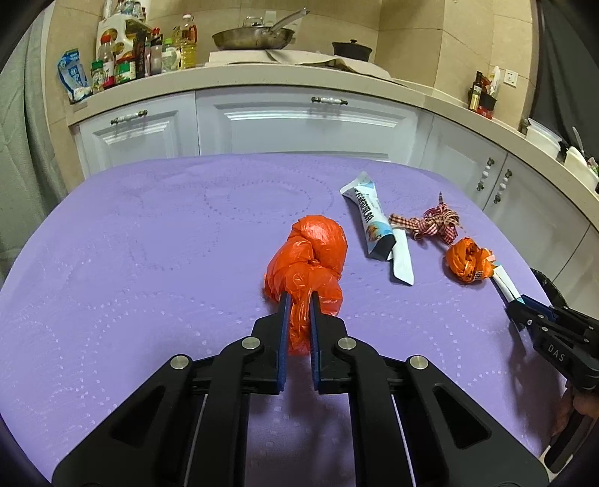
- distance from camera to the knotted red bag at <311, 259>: 0.139 m
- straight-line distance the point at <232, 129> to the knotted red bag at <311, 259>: 0.609 m
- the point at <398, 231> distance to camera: 0.231 m
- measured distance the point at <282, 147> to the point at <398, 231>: 0.560 m
